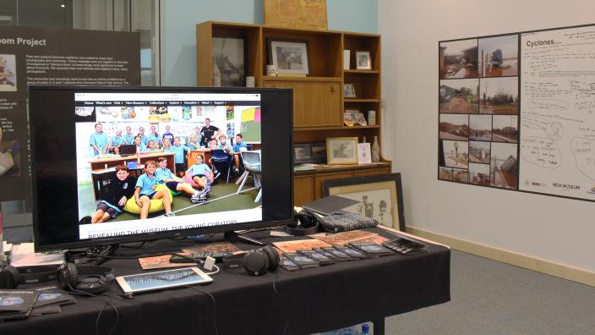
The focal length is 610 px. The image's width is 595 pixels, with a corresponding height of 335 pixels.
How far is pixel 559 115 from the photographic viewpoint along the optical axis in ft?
14.9

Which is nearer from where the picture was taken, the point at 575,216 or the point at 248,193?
the point at 248,193

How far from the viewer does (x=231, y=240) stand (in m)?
2.33

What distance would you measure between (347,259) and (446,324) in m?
1.86

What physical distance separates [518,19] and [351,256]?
136 inches

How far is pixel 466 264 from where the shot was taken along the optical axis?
4.94 meters

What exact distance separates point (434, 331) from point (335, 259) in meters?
1.77

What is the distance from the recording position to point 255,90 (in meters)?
2.27

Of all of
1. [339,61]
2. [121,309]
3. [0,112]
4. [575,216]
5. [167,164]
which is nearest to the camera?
[121,309]

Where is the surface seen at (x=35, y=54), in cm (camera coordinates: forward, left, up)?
(287, 124, 53)

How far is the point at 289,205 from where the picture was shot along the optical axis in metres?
2.37

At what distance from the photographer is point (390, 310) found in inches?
84.4

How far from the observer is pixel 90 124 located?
1979 mm

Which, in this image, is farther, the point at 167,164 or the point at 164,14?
the point at 164,14

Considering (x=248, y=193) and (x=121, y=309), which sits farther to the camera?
(x=248, y=193)

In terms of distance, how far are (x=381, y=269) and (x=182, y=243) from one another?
0.75 metres

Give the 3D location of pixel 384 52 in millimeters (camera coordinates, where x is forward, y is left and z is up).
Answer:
(6102, -876, 1155)

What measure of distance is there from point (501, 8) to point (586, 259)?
2.07 metres

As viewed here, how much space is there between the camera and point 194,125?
2152 millimetres

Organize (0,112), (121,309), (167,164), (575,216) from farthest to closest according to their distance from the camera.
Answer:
(575,216), (0,112), (167,164), (121,309)

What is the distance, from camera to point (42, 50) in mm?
2887

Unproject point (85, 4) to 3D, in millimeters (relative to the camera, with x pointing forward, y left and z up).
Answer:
(4699, 1633, 1255)

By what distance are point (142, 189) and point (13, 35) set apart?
1275 mm
